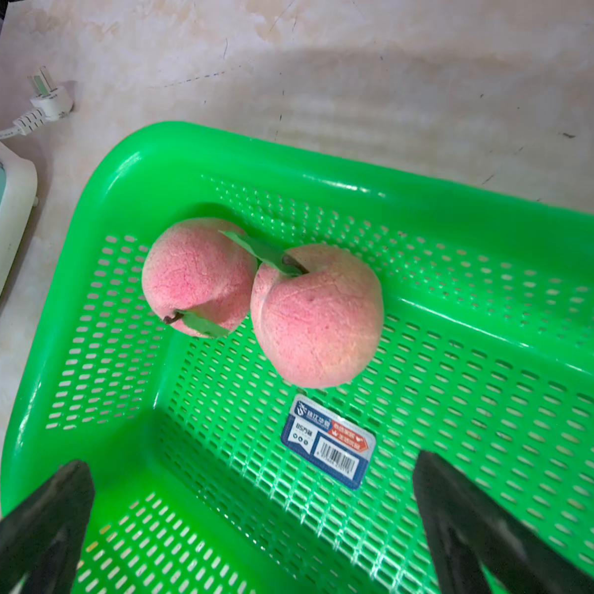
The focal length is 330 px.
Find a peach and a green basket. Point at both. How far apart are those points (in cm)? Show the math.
Peach: pixel (317, 314), depth ≈ 15.8 cm
Green basket: pixel (551, 368), depth ≈ 17.3 cm
Difference in the image plane ≈ 12.8 cm
Depth difference = 17.3 - 15.8 = 1.5 cm
Distance = √(difference in the image plane² + depth difference²) = √(12.8² + 1.5²) = 12.9 cm
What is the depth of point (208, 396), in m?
0.259
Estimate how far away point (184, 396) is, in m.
0.268
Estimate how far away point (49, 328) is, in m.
0.207
